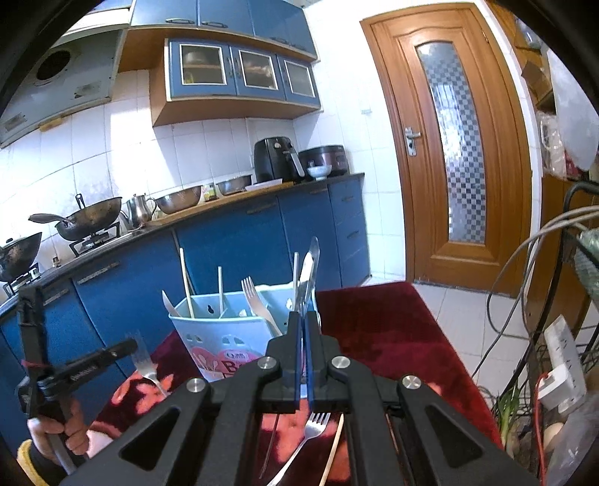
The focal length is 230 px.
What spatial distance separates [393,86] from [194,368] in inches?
65.05

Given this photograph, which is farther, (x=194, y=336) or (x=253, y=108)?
(x=253, y=108)

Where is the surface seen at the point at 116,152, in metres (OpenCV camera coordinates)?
(-0.928, -0.540, 0.784)

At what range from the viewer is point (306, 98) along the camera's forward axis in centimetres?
129.5

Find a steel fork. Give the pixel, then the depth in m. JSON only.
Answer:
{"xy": [144, 365], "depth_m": 0.215}

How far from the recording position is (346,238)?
1.423 meters

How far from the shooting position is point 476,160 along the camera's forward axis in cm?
93.6

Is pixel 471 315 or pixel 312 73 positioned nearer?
pixel 471 315

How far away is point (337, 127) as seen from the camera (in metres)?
1.432

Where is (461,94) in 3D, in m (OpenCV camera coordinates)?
(0.926, -0.953, 0.806)

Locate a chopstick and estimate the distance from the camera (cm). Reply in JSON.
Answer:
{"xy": [335, 445], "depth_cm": 18.6}

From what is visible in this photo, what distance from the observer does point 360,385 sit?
0.213ft

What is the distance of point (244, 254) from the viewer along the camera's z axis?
87.4 cm

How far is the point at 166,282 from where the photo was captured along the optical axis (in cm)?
65.2

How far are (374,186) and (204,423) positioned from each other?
5.237 feet

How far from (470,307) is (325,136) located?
5.007 feet

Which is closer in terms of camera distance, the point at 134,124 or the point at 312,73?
the point at 134,124

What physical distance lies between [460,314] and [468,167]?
2.817 ft

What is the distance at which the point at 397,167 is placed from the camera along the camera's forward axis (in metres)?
1.293
